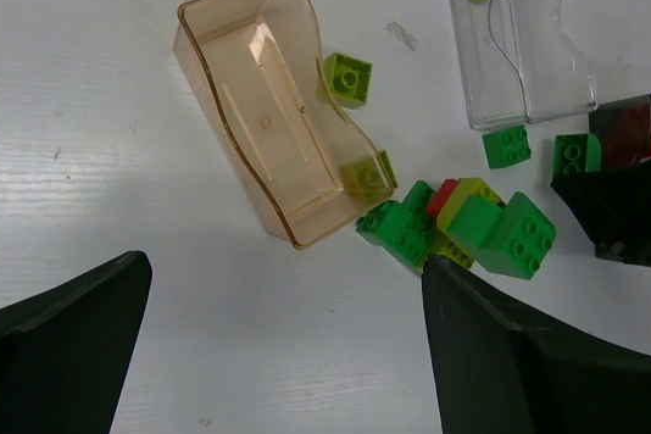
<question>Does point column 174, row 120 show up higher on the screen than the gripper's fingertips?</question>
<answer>yes</answer>
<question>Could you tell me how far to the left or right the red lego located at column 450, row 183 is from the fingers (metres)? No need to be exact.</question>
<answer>right 0.12 m</answer>
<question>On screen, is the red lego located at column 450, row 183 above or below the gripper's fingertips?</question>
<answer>above</answer>
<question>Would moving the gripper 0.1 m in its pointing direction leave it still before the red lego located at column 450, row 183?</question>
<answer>yes</answer>
